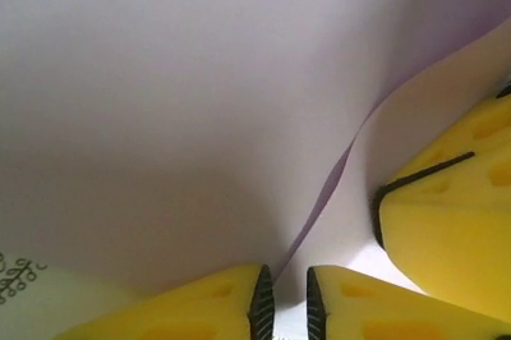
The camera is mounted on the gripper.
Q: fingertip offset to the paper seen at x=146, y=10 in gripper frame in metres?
left by 0.022 metres, up by 0.052 metres, forward by 0.004 metres
